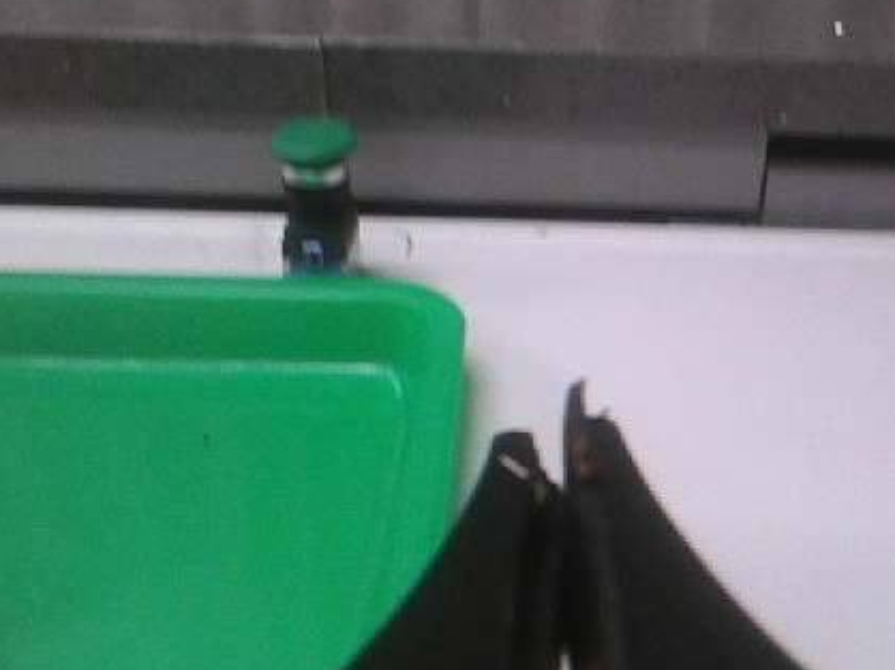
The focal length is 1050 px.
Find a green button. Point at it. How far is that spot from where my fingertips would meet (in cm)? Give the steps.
Where the fingertips would meet: pixel (566, 508), depth: about 11.7 cm
Green button: pixel (305, 142), depth: about 45.5 cm
Forward = object depth - fingertip depth = 45.5 - 11.7 = 33.8 cm
Right of the fingertips: about -10.4 cm
Down from the fingertips: about -6.5 cm
Distance = sqrt(forward^2 + right^2 + down^2) = sqrt(33.8^2 + (-10.4)^2 + (-6.5)^2) = 36.0 cm
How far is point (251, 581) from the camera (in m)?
0.33
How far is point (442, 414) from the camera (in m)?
0.37
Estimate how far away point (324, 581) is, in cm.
33.2
